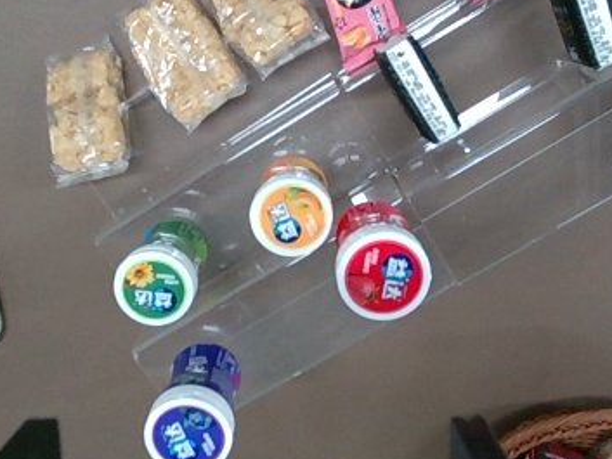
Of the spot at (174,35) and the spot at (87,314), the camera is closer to the spot at (174,35).
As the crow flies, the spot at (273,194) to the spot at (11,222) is 12.4 in.
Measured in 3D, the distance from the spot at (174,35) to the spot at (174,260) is 7.9 in.
